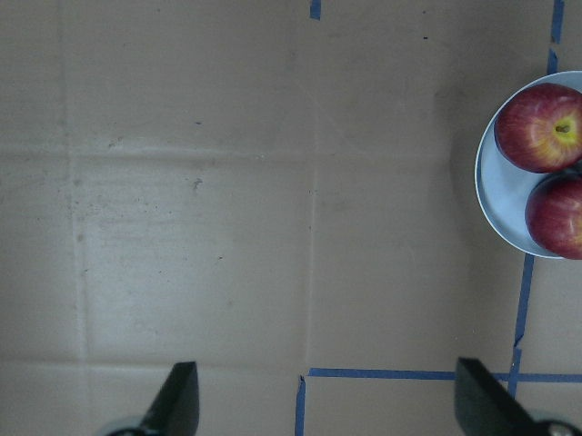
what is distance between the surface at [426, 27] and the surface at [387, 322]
~30.5 cm
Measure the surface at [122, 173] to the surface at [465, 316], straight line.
39.4 cm
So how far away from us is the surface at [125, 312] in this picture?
I'd say 46.0 cm.
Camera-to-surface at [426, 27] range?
41.0 cm or so.
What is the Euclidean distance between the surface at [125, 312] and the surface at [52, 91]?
Approximately 24.0 cm.
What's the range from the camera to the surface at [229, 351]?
The camera is 46.7 cm from the surface at [229, 351].
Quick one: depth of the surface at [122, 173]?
It's roughly 43.5 cm from the lens.
